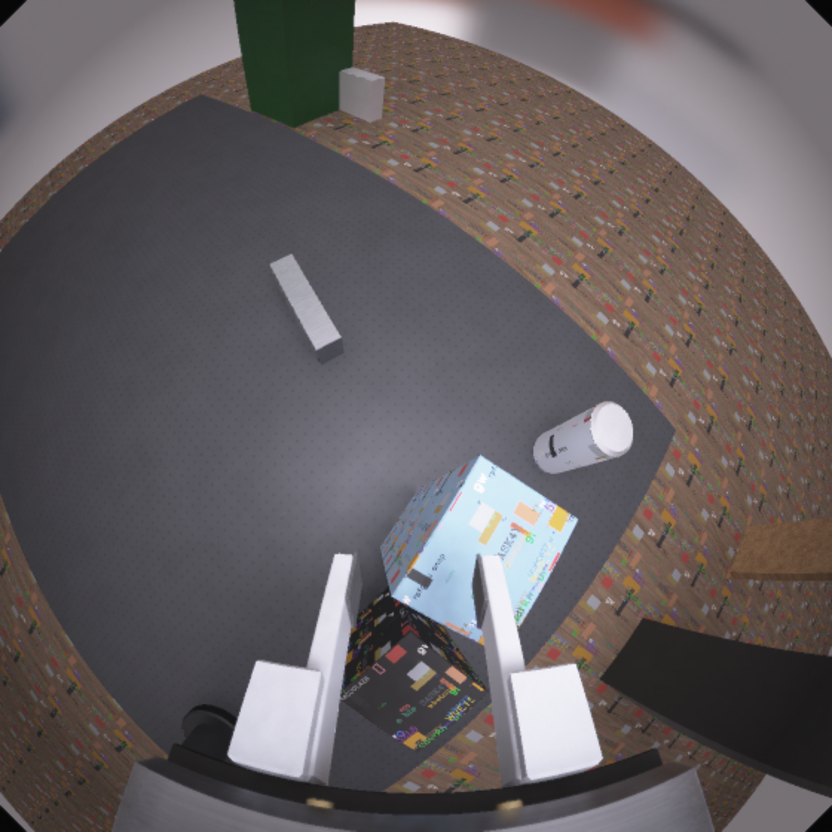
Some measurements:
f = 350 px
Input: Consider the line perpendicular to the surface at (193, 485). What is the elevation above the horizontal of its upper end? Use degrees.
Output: 90
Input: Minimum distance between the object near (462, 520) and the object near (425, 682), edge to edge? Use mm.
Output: 24
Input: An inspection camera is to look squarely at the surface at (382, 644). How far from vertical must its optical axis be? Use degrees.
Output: 90
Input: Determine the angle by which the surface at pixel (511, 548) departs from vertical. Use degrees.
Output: 90
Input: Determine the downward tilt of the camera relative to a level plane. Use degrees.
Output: 73
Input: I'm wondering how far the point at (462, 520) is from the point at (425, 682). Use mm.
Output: 128
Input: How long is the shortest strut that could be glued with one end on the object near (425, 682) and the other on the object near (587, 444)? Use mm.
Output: 212
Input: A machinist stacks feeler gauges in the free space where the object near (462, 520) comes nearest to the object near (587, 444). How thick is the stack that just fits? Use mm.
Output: 110
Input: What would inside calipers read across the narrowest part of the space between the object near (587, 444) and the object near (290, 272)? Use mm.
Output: 257
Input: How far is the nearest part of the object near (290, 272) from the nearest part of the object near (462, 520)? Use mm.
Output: 184
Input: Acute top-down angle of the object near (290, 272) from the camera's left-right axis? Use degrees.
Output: 58
